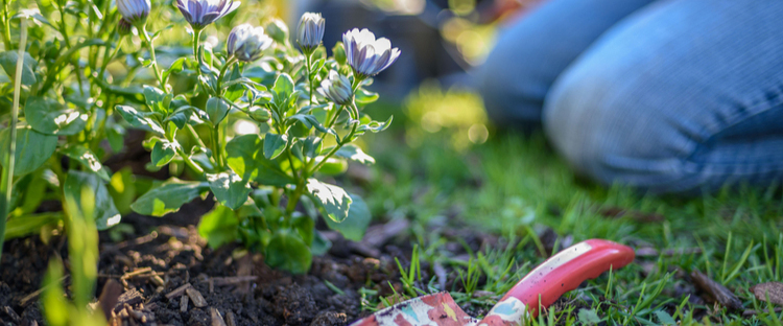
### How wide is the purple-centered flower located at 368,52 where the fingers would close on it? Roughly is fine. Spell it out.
four centimetres

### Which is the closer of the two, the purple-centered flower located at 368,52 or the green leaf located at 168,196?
the purple-centered flower

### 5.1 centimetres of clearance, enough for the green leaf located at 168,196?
yep

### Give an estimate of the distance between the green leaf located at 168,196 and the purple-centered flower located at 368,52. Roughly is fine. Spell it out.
twenty centimetres

